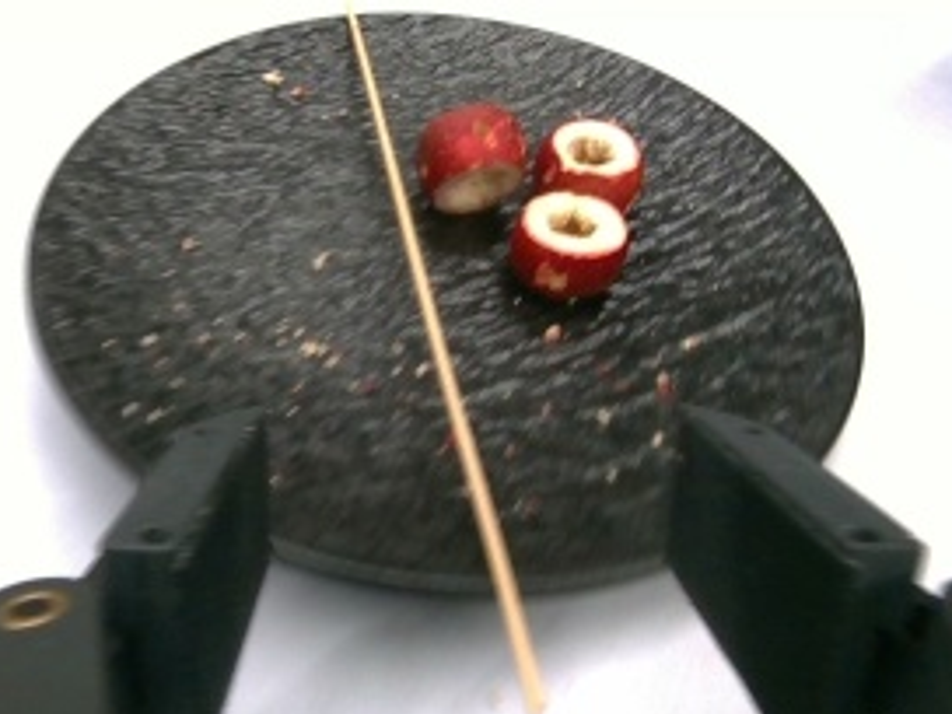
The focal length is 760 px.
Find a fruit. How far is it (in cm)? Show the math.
Position in the image: (474, 145)
Opposite edges: (418, 157), (526, 157)
Span in pixels = 526 - 418 = 108 px
Real span: about 2.9 cm
Depth = focal length * real span / span in pixels = 760 * 2.9 / 108 = 20.4 cm
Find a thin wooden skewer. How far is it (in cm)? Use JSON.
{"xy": [495, 544], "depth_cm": 14.5}
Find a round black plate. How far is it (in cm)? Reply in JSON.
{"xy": [225, 292], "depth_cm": 18.9}
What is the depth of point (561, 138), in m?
0.210
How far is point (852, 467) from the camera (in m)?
0.187
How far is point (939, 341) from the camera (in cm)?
21.5
